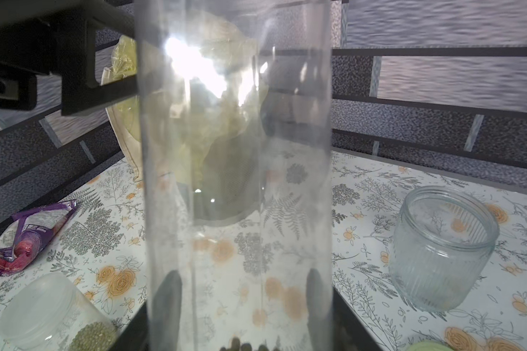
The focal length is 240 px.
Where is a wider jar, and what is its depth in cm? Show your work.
Pixel: (447, 228)
Edges: (420, 308), (459, 191)
Apparent size = sqrt((459 - 420)**2 + (308 - 191)**2) = 123 px
Real size ~ 14.1 cm
Depth = focal length * real size / apparent size = 240 * 14.1 / 123 = 27.5 cm
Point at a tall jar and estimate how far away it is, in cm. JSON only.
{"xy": [248, 254], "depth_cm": 6.1}
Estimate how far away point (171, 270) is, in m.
0.061
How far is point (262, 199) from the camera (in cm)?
6.1
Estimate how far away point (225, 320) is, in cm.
6.1
